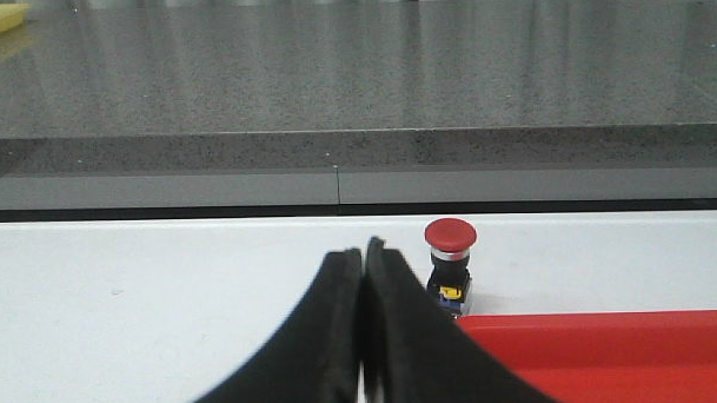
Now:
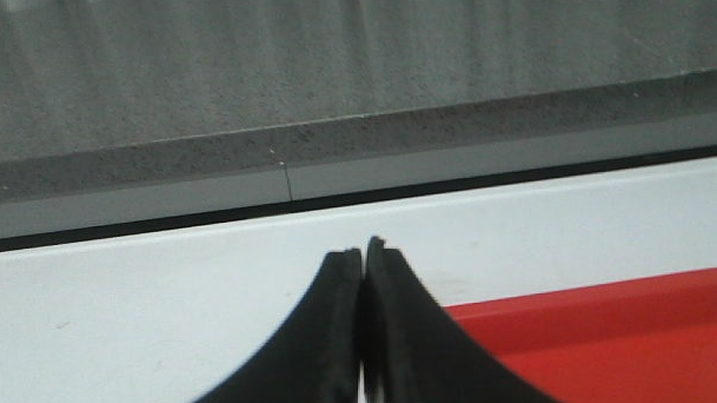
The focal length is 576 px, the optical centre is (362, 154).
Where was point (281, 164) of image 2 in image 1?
[335, 167]
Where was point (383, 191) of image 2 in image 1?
[429, 206]
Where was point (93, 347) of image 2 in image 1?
[144, 313]
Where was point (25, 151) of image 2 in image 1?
[103, 129]
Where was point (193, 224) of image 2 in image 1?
[245, 216]
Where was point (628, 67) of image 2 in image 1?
[686, 110]
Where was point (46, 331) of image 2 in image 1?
[102, 295]
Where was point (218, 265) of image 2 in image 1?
[265, 255]
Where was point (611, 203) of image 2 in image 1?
[658, 242]
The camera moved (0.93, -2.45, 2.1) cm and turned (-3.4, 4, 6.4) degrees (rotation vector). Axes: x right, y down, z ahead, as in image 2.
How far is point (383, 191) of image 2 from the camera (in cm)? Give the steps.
Match in image 1: (429, 206)
Lens distortion: small
Corrected for the turn = (429, 206) rotated by (3.4, -4, -6.4) degrees = (392, 166)
Shift in y = 166 - 191 = -25 px
Pixels from centre = 166 - 154 = 12 px
Depth = (focal length * move down - pixels from centre * move ahead) / shift = (576 * (-2.45) - 12 * 2.1) / (-25) = (-1411.2 - 25.2) / (-25) = -1436.4 / (-25) = 57.5 cm
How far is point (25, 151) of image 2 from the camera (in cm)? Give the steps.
Match in image 1: (103, 129)
Lens distortion: small
Corrected for the turn = (103, 129) rotated by (3.4, -4, -6.4) degrees = (49, 126)
Shift in y = 126 - 151 = -25 px
Pixels from centre = 126 - 154 = -28 px
Depth = (focal length * move down - pixels from centre * move ahead) / shift = (576 * (-2.45) - (-28) * 2.1) / (-25) = (-1411.2 - (-58.8)) / (-25) = -1352.4 / (-25) = 54.1 cm
